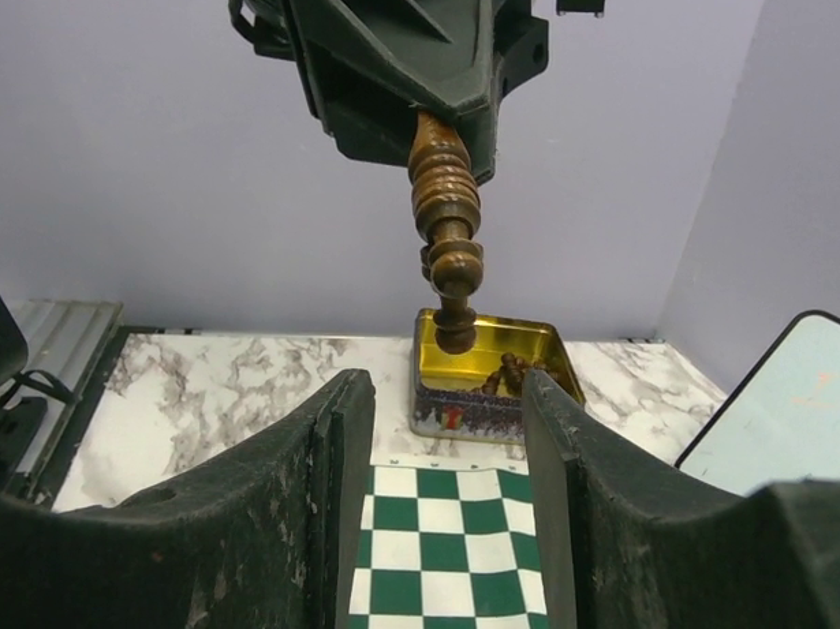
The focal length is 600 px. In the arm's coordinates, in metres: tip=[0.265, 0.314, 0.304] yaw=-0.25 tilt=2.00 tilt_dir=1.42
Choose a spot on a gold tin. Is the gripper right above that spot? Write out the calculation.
Gold tin: pixel (460, 414)
Where the gripper would land: (445, 380)
Offset right in the image ≈ 0.050 m
Offset up in the image ≈ 0.348 m (measured in the arm's xy plane; from this camera angle, the point appears below the landing spot)
Image right, in the arm's axes = (cos(yaw), sin(yaw)) = (cos(-0.25), sin(-0.25)) = (0.969, -0.247)
Image up, in the arm's axes = (-sin(yaw), cos(yaw)) = (0.247, 0.969)
Move = offset right · image right + offset up · image up = 0.050 · (0.969, -0.247) + 0.348 · (0.247, 0.969) = (0.134, 0.325) m
Goal = tip + move = (0.265, 0.314) + (0.134, 0.325) = (0.399, 0.639) m
Distance to move = √(0.134² + 0.325²) = 0.352 m
Lined up (within 0.02 m)? 0.352 ≥ 0.02, so no
